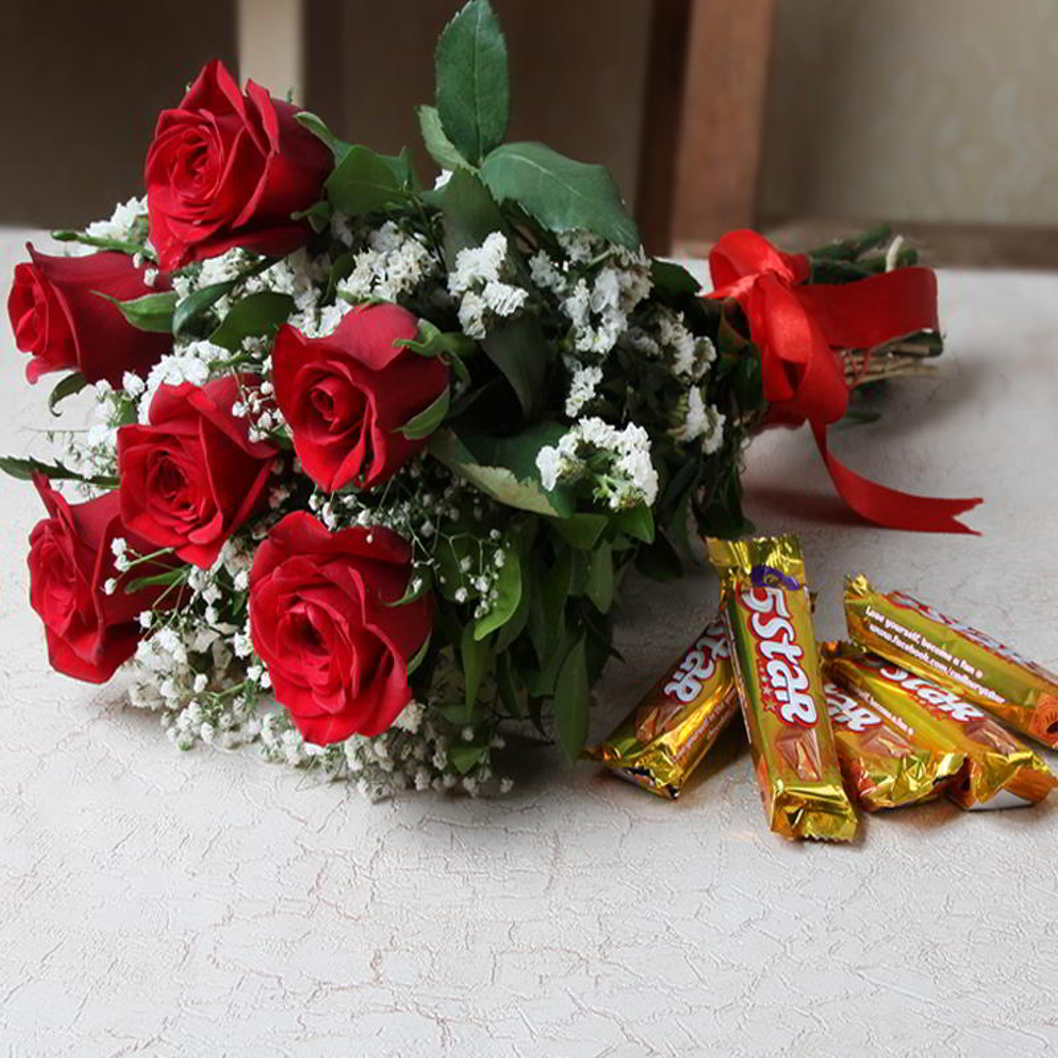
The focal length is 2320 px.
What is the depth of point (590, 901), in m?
0.712
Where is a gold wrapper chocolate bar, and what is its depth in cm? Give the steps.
Location: (780, 687)
Opposite edges: (749, 541), (815, 837)
Size in the image = √((815 − 749)² + (837 − 541)²) = 303 px
Physical size ≈ 9.9 cm
Depth = focal length × physical size / size in the image = 2320 × 9.9 / 303 = 75.8 cm
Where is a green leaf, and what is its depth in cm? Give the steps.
Location: (560, 191)
Opposite edges: (487, 158), (638, 229)
Size in the image = √((638 − 487)² + (229 − 158)²) = 167 px
Physical size ≈ 5.2 cm
Depth = focal length × physical size / size in the image = 2320 × 5.2 / 167 = 72.2 cm
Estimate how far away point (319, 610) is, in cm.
68.5
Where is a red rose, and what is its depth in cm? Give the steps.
Location: (335, 624)
Opposite edges: (311, 516), (356, 733)
Size in the image = √((356 − 311)² + (733 − 516)²) = 222 px
Physical size ≈ 6.6 cm
Depth = focal length × physical size / size in the image = 2320 × 6.6 / 222 = 69.0 cm
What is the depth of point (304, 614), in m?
0.690
